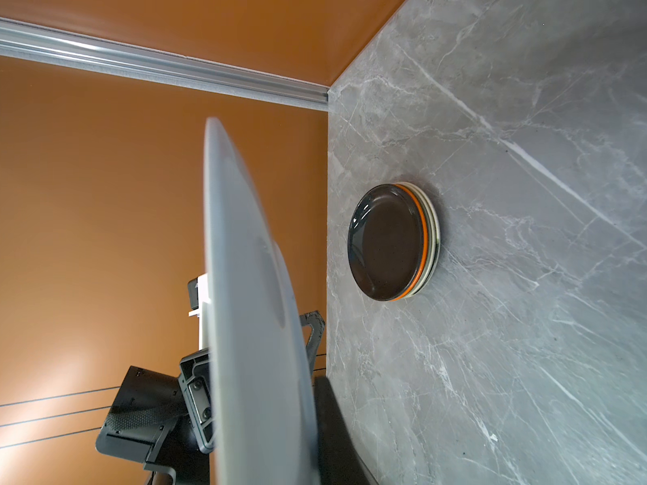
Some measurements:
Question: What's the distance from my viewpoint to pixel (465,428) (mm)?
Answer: 318 mm from the camera.

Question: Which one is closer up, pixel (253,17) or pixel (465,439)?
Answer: Pixel (465,439).

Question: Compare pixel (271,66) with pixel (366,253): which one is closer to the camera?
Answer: That would be pixel (366,253).

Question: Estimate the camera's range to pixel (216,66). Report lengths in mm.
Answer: Approximately 568 mm.

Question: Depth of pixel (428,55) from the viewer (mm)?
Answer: Looks like 361 mm.

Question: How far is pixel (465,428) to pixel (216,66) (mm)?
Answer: It comes to 720 mm.

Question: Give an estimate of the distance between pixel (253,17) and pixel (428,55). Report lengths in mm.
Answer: Roughly 304 mm in a straight line.

